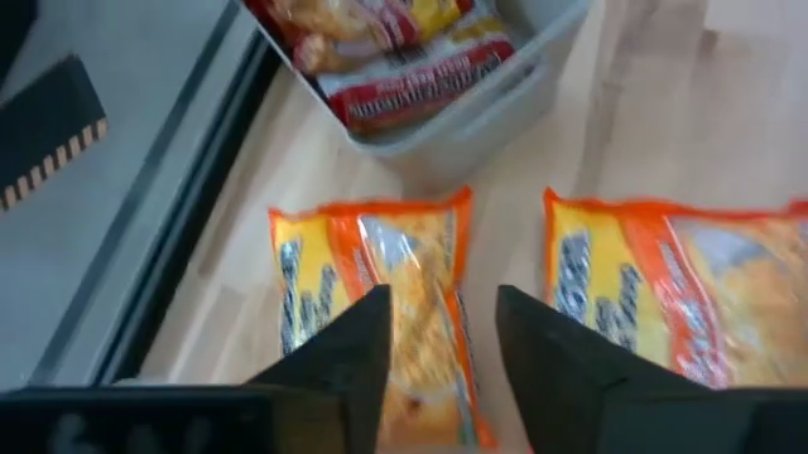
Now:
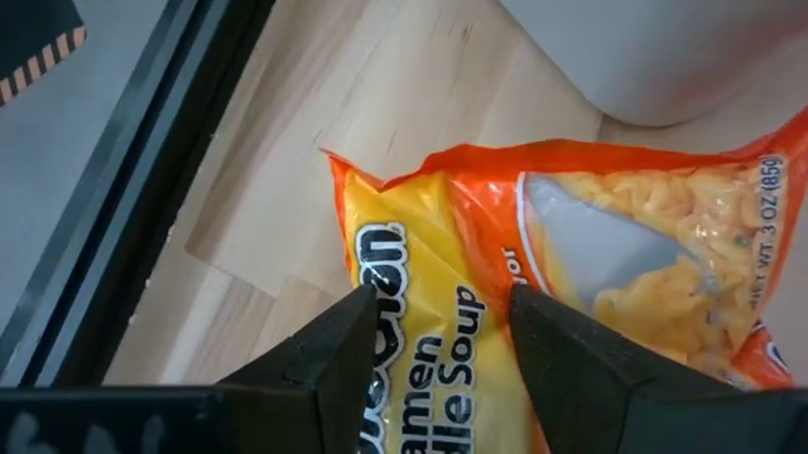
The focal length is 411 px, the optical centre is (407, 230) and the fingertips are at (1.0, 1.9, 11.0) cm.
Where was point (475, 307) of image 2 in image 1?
[331, 275]
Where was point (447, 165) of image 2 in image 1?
[328, 211]
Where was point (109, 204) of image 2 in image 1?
[160, 248]
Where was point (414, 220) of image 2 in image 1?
[305, 239]
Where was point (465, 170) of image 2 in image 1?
[336, 214]
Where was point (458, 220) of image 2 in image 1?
[330, 236]
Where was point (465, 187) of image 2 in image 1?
[335, 220]
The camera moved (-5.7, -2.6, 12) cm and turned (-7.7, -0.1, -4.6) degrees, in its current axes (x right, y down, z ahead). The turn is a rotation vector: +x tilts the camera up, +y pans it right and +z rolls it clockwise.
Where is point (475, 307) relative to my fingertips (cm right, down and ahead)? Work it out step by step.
Match in image 1: (331, 275)
Lens distortion: small
With the camera's turn undone = (331, 275) rotated by (7.7, 0.1, 4.6) degrees = (331, 213)
Shift in x = 331 - 475 = -144 px
Pixels from centre = 331 - 407 = -76 px
Depth = (focal length * move right - pixels from centre * move ahead) / shift = (411 * (-5.7) - (-76) * 12) / (-144) = (-2342.7 - (-912)) / (-144) = -1430.7 / (-144) = 9.9 cm
Right of the camera = (x - centre x) * depth / focal length = (475 - 407) * 9.9 / 411 = 1.6 cm
Down from the camera = (y - centre y) * depth / focal length = (307 - 230) * 9.9 / 411 = 1.9 cm
From the fingertips = (right, down, depth) - fingertips = (1.6, 1.9, 9.9) - (1.0, 1.9, 11.0) = (0.6, 0.0, -1.1) cm
Is that point where the fingertips would close? yes
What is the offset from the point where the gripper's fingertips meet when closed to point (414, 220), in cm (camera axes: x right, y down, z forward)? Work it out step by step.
Match in image 1: (305, 239)
Lens distortion: small
With the camera's turn undone = (305, 239) rotated by (7.7, 0.1, 4.6) degrees = (307, 175)
Shift in x = 307 - 414 = -107 px
Pixels from centre = 307 - 407 = -100 px
Depth = (focal length * move right - pixels from centre * move ahead) / shift = (411 * (-5.7) - (-100) * 12) / (-107) = (-2342.7 - (-1200)) / (-107) = -1142.7 / (-107) = 10.7 cm
Right of the camera = (x - centre x) * depth / focal length = (414 - 407) * 10.7 / 411 = 0.2 cm
Down from the camera = (y - centre y) * depth / focal length = (220 - 230) * 10.7 / 411 = -0.3 cm
From the fingertips = (right, down, depth) - fingertips = (0.2, -0.3, 10.7) - (1.0, 1.9, 11.0) = (-0.8, -2.2, -0.3) cm
Is that point where the fingertips would close? no
